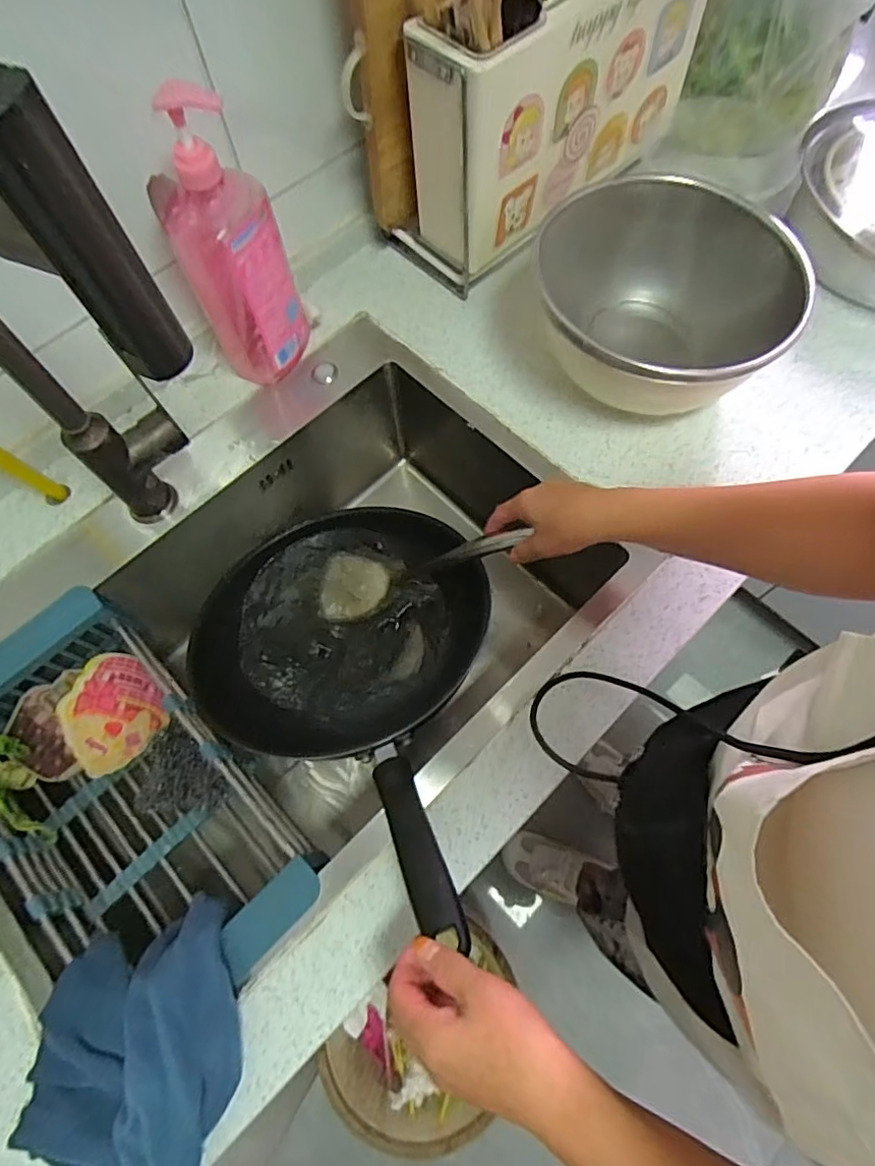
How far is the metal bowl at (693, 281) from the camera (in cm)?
60.4
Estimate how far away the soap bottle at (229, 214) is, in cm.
55.5
